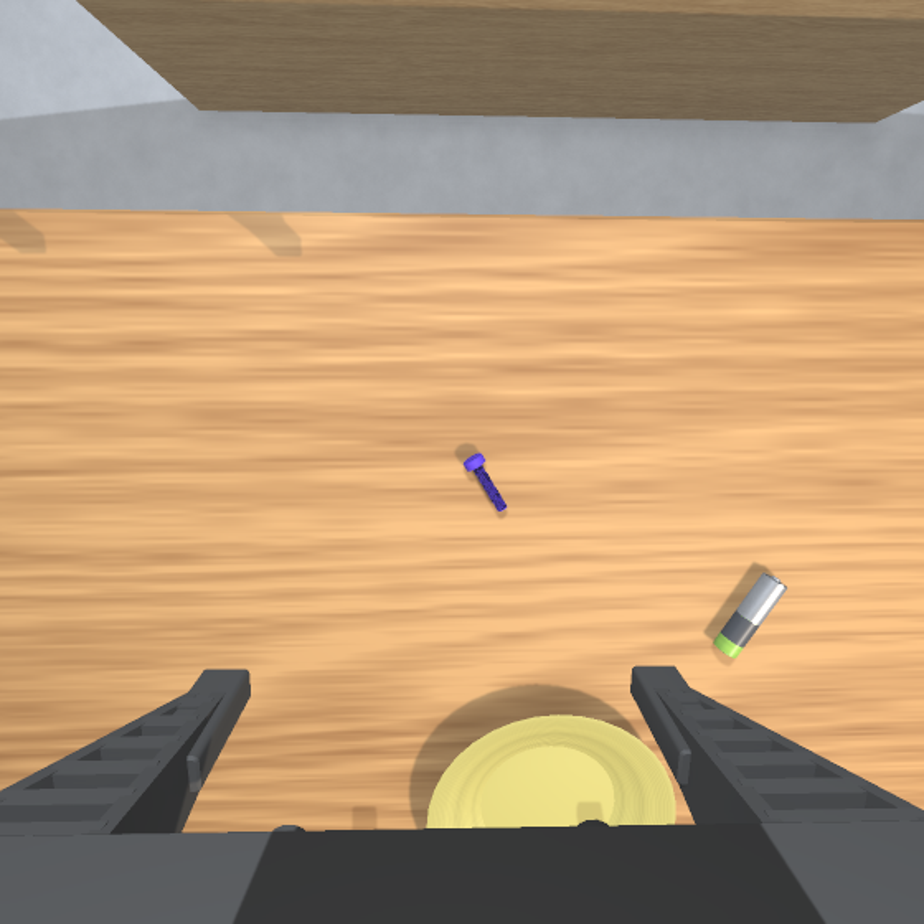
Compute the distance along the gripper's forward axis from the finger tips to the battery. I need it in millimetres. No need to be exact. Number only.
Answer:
170
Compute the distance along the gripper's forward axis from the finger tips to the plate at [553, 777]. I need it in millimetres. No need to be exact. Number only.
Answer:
179
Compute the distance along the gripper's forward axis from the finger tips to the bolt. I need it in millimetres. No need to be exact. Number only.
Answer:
172
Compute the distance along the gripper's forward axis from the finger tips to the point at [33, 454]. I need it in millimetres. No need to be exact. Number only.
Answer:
178
